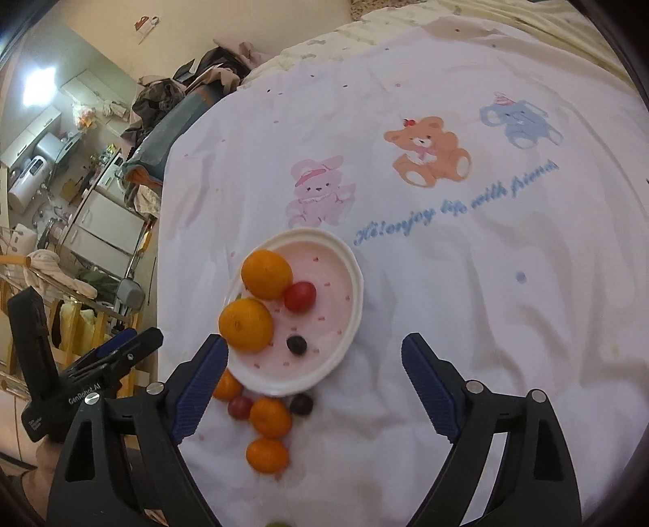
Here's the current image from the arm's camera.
> Which is longer in reality, the red fruit at column 300, row 295 or the small orange at column 267, row 275?
1) the red fruit
2) the small orange
2
> What 3D move in camera directions (left/right, up/down, forward/back) takes the red fruit at column 300, row 295 to the position of the small orange at column 267, row 275?
1) left by 0.037 meters, up by 0.021 meters and forward by 0.003 meters
2) left by 0.037 meters, down by 0.021 meters and forward by 0.003 meters
3) right by 0.037 meters, down by 0.021 meters and forward by 0.003 meters
4) right by 0.037 meters, up by 0.021 meters and forward by 0.003 meters
1
